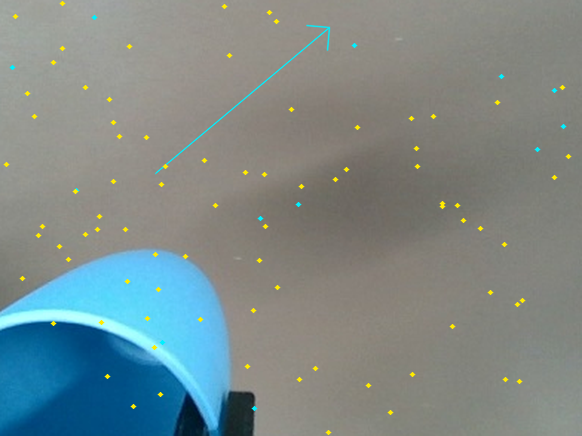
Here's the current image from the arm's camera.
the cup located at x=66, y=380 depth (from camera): 0.209 m
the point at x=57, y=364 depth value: 0.209 m
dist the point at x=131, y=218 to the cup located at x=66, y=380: 0.230 m
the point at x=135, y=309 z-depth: 0.145 m
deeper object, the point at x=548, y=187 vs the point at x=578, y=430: the point at x=578, y=430
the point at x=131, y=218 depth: 0.428 m
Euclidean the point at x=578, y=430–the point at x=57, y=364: 0.517 m
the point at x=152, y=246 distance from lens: 0.437 m
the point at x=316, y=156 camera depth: 0.434 m
